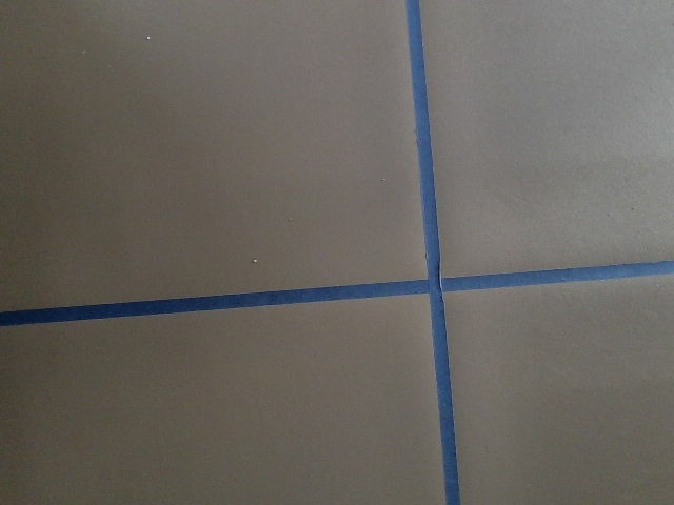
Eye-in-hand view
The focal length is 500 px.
what is distance of point [499, 377] to the camera
Report lengths in inches.
14 inches
what is distance of point [153, 219] to the camera
Report lengths in inches.
14 inches
what is distance of point [663, 334] to the camera
Report lengths in inches.
14 inches
